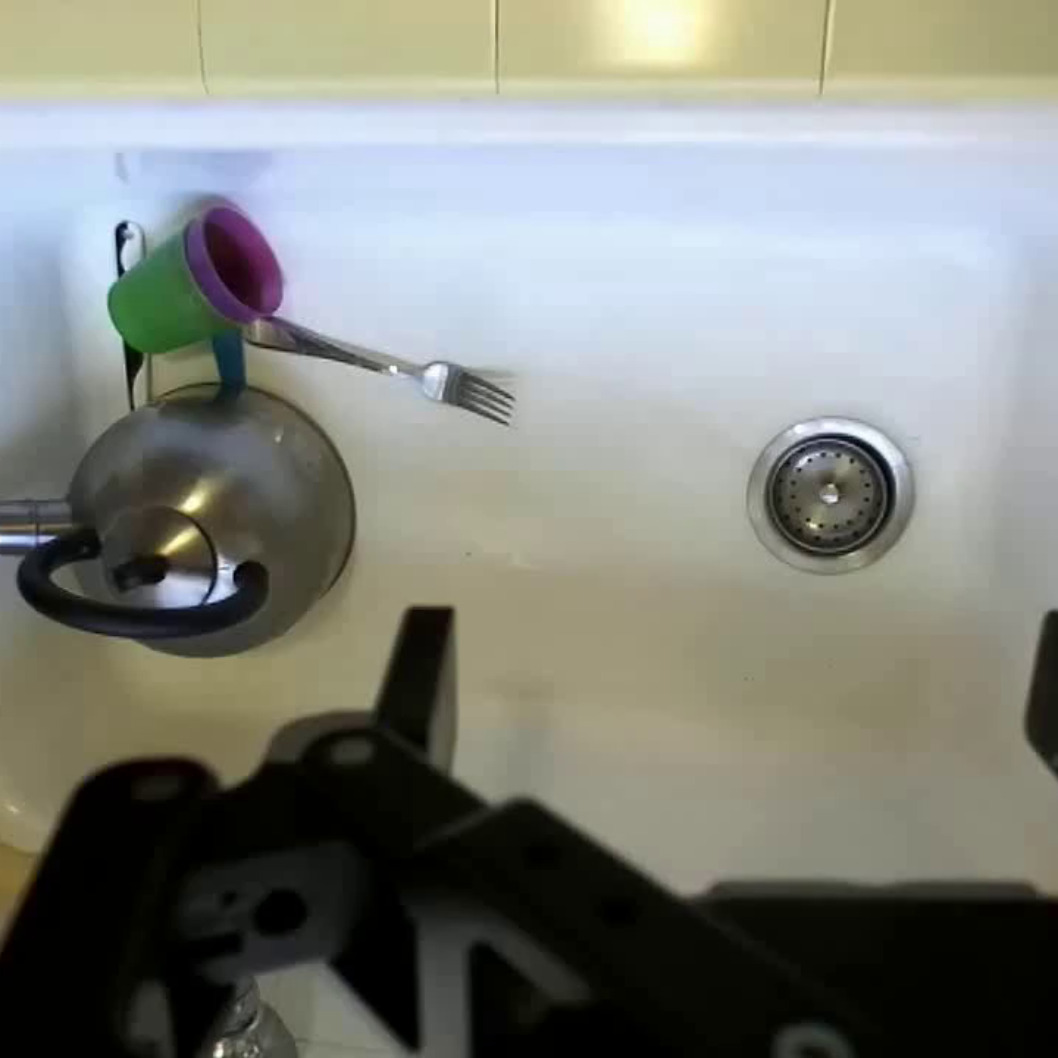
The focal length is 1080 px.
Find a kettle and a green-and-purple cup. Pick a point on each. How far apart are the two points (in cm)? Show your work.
Kettle: at (200, 523), depth ~ 70.2 cm
Green-and-purple cup: at (200, 288), depth ~ 70.7 cm
Difference across the image ~ 15.4 cm
Depth difference = 70.7 - 70.2 = 0.5 cm
Distance = sqrt(difference across the image**2 + depth difference**2) = sqrt(15.4**2 + 0.5**2) = 15.4 cm
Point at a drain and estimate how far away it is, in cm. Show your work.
Pixel: (828, 490)
Edge pixels: (748, 495), (911, 495)
Size in the image = 911 - 748 = 163 px
Physical size ~ 10.9 cm
Depth = focal length * physical size / size in the image = 1080 * 10.9 / 163 = 72.2 cm
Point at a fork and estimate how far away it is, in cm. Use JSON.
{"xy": [454, 384], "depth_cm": 76.3}
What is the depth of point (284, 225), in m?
0.750
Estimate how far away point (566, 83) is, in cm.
55.3
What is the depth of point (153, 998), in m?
0.085
